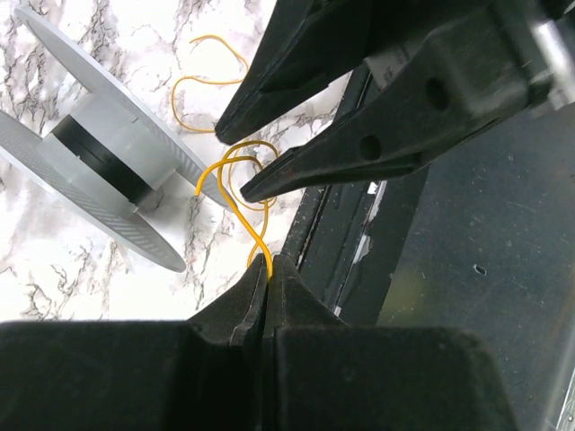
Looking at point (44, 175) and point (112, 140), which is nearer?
point (44, 175)

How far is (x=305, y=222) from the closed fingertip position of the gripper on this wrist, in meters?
0.282

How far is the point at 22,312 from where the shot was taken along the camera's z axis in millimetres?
343

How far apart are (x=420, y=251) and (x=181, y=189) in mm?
316

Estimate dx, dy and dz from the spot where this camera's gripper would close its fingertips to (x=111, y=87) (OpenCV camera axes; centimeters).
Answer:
(-9.4, -9.3, 4.7)

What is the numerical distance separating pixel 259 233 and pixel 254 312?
1.079ft

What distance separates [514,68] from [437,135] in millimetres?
22

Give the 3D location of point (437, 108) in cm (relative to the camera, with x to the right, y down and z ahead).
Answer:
(3.6, -2.7, 8.6)

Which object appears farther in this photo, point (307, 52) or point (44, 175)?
point (44, 175)

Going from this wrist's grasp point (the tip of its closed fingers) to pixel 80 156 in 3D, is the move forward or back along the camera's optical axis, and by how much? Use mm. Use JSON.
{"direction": "forward", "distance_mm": 82}

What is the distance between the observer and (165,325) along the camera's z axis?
0.114 ft

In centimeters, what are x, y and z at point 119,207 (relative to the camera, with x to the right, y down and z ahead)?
(-12.3, -0.9, 25.3)

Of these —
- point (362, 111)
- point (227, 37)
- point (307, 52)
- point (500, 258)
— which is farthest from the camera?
point (500, 258)

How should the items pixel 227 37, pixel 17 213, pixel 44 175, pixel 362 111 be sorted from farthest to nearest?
pixel 227 37 → pixel 17 213 → pixel 44 175 → pixel 362 111

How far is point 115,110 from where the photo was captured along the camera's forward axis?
240 mm

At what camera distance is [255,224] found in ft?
1.343

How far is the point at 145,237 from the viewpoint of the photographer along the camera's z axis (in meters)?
0.271

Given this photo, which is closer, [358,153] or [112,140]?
[358,153]

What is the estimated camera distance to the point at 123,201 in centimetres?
25.3

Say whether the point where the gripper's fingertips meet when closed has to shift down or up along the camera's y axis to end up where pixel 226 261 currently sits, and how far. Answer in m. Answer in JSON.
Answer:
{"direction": "down", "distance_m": 0.029}

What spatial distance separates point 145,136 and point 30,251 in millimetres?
204

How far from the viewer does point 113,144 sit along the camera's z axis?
0.237m

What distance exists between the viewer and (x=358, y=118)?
10.9 cm

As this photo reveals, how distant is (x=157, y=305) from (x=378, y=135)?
1.129ft

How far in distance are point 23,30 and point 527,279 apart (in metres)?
0.707

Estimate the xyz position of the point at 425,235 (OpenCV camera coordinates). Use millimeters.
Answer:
(183, 21, 475)

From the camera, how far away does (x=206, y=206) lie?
39.2cm
